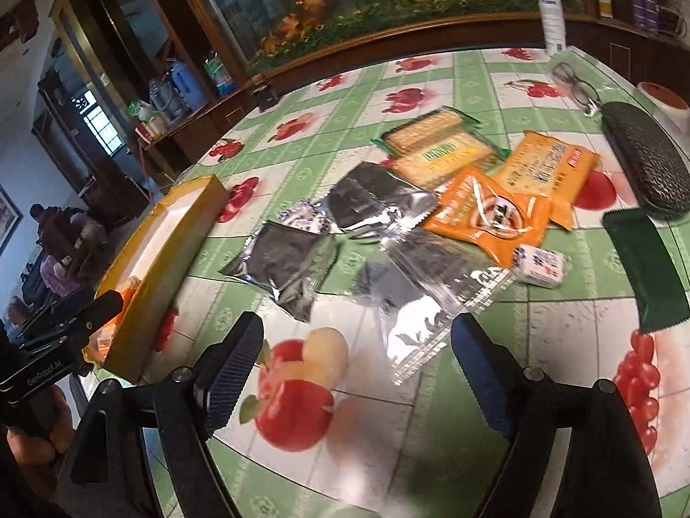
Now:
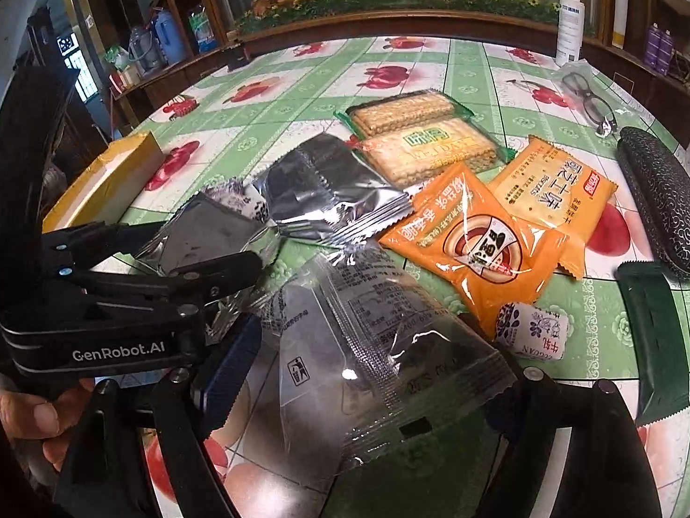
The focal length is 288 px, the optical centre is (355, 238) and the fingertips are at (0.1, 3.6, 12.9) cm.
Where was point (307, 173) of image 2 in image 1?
[359, 193]
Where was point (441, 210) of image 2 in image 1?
[462, 199]
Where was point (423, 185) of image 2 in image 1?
[446, 185]
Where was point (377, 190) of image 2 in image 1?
[412, 195]
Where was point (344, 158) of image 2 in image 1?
[383, 177]
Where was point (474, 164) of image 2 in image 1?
[478, 166]
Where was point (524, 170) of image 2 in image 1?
[520, 159]
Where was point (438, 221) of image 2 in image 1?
[460, 206]
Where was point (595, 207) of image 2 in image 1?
[579, 175]
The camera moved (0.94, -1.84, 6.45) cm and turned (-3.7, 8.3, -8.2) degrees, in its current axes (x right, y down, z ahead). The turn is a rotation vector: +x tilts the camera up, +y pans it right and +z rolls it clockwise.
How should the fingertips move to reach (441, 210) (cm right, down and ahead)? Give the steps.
In image 1: (462, 199)
Lens distortion: too large to triangulate
Depth by eye ~ 14.1 cm
Right of the camera ~ 4.4 cm
Down from the camera ~ -1.4 cm
Offset = (right, down, depth) - fingertips = (4.4, -1.4, 14.1) - (0.1, 3.6, 12.9) = (4.3, -5.0, 1.2) cm
Is that point where the fingertips would close? no
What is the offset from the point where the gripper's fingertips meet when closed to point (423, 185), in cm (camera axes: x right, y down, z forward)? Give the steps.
In image 1: (446, 185)
Lens distortion: too large to triangulate
Depth by eye ~ 16.1 cm
Right of the camera ~ 3.9 cm
Down from the camera ~ -3.1 cm
Offset = (right, down, depth) - fingertips = (3.9, -3.1, 16.1) - (0.1, 3.6, 12.9) = (3.8, -6.7, 3.2) cm
Is that point where the fingertips would close? no
